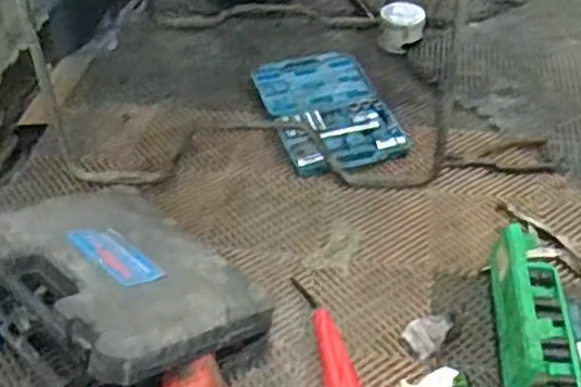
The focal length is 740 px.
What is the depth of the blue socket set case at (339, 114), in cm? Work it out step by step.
Edge pixels: (300, 56), (357, 169)
Actual span ≈ 26.3 cm
Span in the image = √((357 - 300)² + (169 - 56)²) = 127 px
Depth = focal length × actual span / span in the image = 740 × 26.3 / 127 = 153.2 cm
